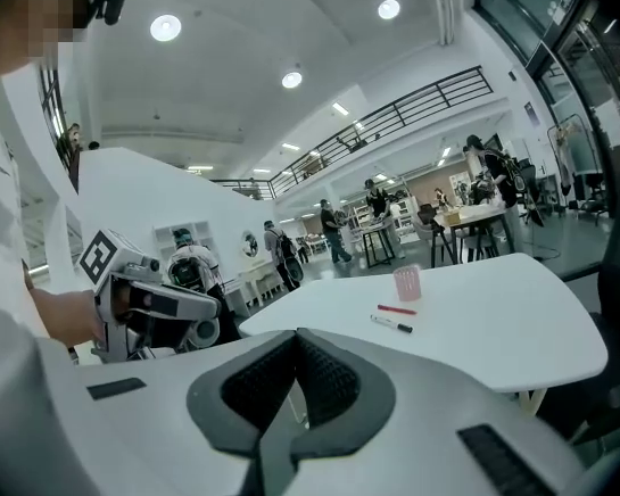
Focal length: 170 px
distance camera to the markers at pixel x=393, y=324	0.46 metres
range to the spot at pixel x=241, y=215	3.63 metres
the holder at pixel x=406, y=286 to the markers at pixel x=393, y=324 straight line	0.15 metres
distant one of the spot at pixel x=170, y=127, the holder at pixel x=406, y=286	the spot at pixel x=170, y=127
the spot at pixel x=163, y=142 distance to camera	4.12 metres
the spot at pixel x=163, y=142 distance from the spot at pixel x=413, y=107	7.68 metres
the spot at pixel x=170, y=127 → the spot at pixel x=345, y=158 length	5.63 metres
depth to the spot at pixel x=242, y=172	7.00 metres
